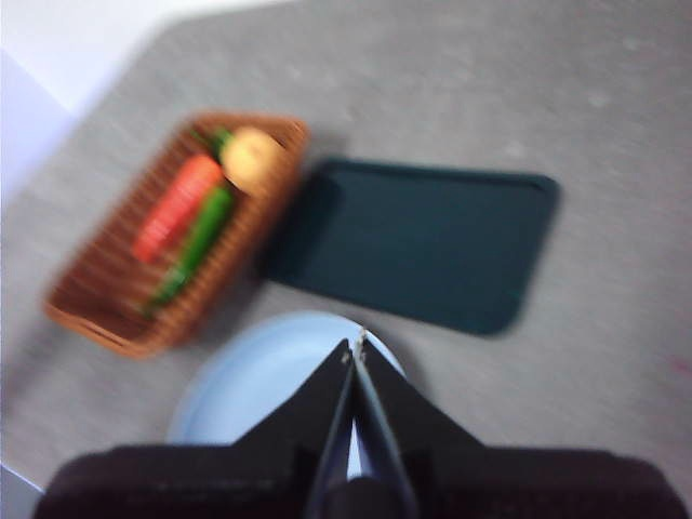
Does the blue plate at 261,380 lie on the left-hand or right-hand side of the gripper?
left

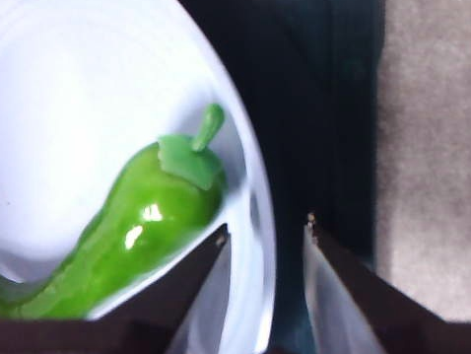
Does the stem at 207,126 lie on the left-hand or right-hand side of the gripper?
left

